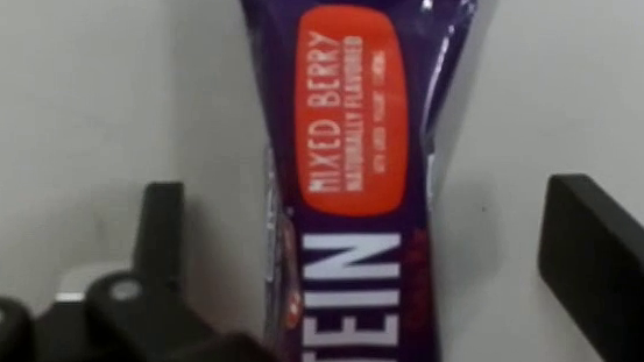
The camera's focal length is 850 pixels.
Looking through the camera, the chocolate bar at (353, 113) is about 15.0 centimetres away.
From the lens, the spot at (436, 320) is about 16.2 centimetres away.
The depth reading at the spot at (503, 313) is 18.7 centimetres.
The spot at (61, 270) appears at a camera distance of 16.5 centimetres.
